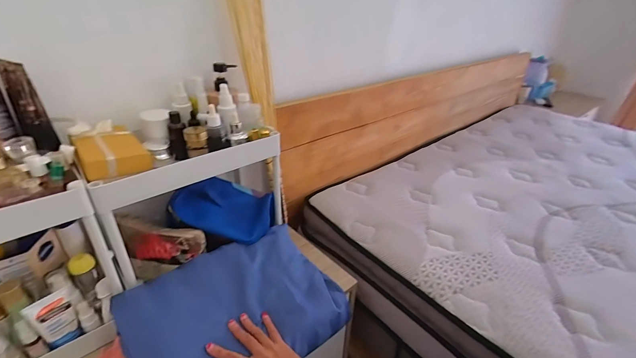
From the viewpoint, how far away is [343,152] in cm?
102.0

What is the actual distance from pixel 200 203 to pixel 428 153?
932 millimetres

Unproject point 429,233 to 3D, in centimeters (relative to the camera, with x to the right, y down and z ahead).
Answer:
(29.4, 14.4, 83.1)

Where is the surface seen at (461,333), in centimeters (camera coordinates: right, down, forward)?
(28.3, 30.5, 61.8)

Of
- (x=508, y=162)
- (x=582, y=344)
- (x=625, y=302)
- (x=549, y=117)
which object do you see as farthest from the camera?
(x=549, y=117)

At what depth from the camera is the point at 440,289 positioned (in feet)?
2.206

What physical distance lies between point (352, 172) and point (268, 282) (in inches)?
22.17

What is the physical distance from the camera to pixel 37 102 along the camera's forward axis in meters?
0.476

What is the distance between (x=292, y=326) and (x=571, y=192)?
1.022 meters

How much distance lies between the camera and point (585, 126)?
1.533 meters

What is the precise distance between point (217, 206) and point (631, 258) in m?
1.000

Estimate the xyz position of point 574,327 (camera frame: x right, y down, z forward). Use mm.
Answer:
(493, 285, 603)

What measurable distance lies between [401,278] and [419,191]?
0.367 metres

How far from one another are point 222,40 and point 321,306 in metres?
0.578

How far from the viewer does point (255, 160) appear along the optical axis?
0.664 meters

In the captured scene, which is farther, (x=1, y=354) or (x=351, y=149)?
(x=351, y=149)

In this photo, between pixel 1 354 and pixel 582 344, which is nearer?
pixel 1 354

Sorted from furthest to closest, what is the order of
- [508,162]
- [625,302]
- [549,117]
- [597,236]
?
[549,117], [508,162], [597,236], [625,302]

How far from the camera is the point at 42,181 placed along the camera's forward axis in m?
0.432

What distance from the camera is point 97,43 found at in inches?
23.69

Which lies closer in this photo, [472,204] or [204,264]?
[204,264]

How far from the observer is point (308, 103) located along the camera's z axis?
0.835 m

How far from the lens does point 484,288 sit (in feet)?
2.179
